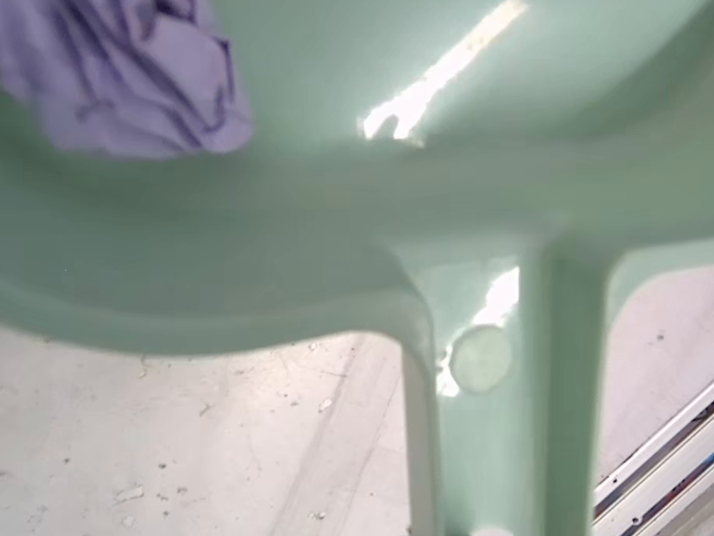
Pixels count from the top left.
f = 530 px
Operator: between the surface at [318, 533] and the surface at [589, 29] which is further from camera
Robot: The surface at [318, 533].
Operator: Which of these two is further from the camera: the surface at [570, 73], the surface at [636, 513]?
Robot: The surface at [636, 513].
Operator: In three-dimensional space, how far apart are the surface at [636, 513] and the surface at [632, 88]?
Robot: About 20.7 centimetres.
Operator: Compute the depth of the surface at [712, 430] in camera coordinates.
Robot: About 21.2 centimetres.
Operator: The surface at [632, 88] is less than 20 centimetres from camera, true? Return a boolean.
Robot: True
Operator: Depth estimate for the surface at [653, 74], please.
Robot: About 8.9 centimetres.
